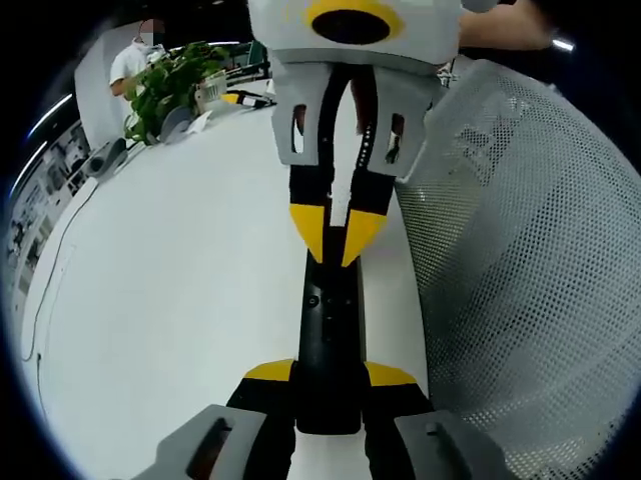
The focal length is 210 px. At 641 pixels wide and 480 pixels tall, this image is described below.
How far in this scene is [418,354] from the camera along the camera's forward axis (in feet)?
0.415

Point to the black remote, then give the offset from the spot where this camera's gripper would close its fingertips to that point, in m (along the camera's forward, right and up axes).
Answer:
(331,330), offset (-0.002, 0.002, 0.007)

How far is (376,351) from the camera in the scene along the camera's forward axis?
5.07 inches

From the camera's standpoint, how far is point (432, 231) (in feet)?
0.536

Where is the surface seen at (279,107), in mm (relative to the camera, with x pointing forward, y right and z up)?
(84, -26, 76)

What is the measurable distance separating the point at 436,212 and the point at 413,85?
0.114 metres

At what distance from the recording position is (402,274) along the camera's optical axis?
0.538 feet

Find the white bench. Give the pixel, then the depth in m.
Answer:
(169, 300), 0.140 m

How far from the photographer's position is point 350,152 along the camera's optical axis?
280 mm

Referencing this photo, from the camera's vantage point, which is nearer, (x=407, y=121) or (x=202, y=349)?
(x=407, y=121)

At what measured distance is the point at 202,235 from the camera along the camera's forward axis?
181 millimetres

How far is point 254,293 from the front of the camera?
0.492 ft

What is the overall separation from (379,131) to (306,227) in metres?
0.067

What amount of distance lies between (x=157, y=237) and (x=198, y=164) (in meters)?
0.157

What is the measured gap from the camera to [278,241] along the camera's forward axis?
7.04 inches

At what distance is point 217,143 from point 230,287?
319 mm

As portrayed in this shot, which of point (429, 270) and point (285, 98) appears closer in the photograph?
point (285, 98)

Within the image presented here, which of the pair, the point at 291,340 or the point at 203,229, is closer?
the point at 291,340

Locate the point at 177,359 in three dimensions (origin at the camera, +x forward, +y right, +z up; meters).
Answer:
(0.113, -0.115, -0.076)
